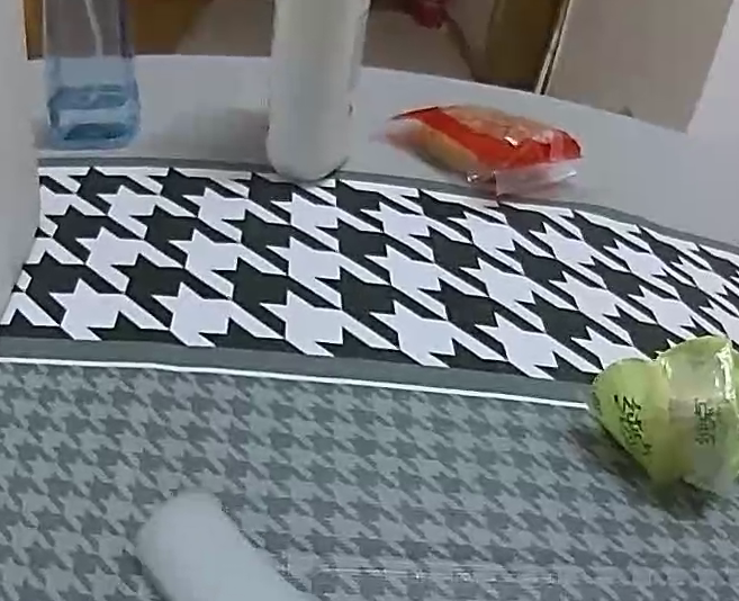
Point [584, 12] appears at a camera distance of 176.7cm.
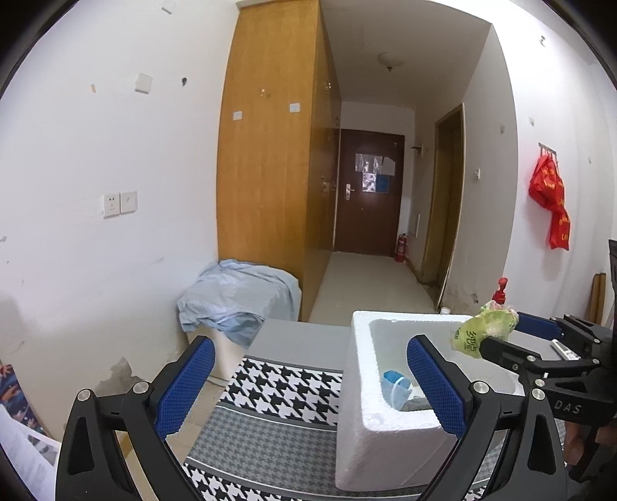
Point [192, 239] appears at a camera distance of 120.6cm.
